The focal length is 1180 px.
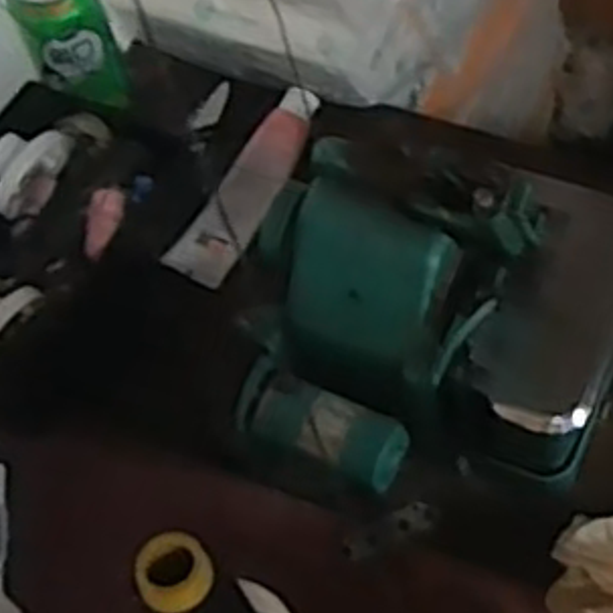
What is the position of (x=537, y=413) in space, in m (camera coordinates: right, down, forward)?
(0.142, 0.066, 0.720)

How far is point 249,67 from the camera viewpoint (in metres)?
0.999

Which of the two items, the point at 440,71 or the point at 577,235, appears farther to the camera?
the point at 440,71

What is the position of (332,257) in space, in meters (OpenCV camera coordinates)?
(0.017, -0.031, 0.740)

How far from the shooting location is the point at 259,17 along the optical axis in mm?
940

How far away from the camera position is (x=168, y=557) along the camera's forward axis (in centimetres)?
44.2

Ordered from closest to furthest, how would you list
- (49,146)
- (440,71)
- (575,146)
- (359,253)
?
(359,253)
(49,146)
(440,71)
(575,146)

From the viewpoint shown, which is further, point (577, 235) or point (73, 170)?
point (73, 170)

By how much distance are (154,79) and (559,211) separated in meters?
0.409

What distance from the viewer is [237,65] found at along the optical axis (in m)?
0.995

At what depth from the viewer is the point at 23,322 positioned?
2.774 ft

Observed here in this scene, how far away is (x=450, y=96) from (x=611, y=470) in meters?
0.498

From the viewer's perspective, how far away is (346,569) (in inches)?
30.49

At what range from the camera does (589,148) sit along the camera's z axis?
62.50 inches

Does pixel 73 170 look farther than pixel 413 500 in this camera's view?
Yes

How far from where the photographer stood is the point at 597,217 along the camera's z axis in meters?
0.758

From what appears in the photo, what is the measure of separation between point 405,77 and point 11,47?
0.322m

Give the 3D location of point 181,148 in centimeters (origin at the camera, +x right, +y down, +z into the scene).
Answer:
(-9.4, -11.9, 89.8)

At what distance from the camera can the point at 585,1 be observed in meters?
1.443

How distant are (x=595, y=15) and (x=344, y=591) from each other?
0.947m

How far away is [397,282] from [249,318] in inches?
4.34

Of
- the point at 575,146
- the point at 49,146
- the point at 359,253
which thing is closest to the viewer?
the point at 359,253

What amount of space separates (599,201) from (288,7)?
303 millimetres
